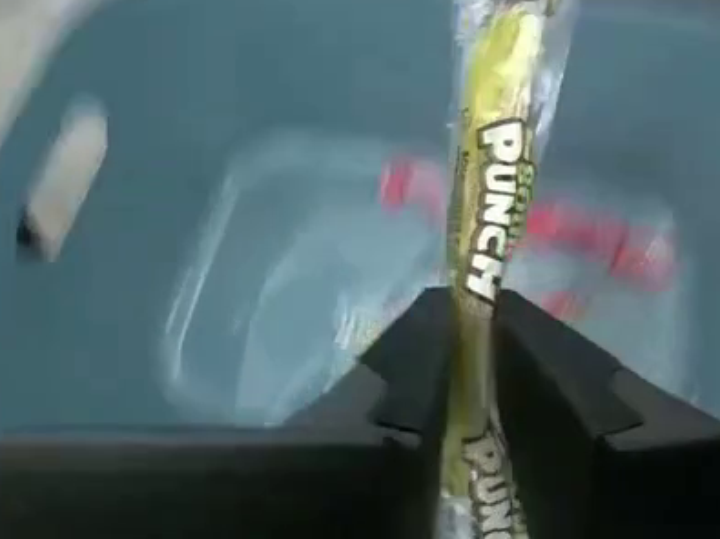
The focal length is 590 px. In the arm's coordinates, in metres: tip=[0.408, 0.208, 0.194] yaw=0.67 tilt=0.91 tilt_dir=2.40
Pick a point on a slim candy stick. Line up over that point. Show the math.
Slim candy stick: pixel (496, 157)
Spot straight below the gripper: (470, 320)
Error right in the picture ≈ 0.009 m
Error up in the picture ≈ 0.019 m
Picture right, in the arm's axes = (cos(yaw), sin(yaw)) = (cos(0.67), sin(0.67)) = (0.784, 0.621)
Picture up, in the arm's axes = (-sin(yaw), cos(yaw)) = (-0.621, 0.784)
Move = error right × picture right + error up × picture up = 0.009 × (0.784, 0.621) + 0.019 × (-0.621, 0.784) = (-0.005, 0.020) m
Target = tip + move = (0.408, 0.208) + (-0.005, 0.020) = (0.403, 0.228) m
Distance to move = √((-0.005)² + 0.020²) = 0.021 m
Lined up already (within 0.02 m)? 0.021 ≥ 0.02, so no
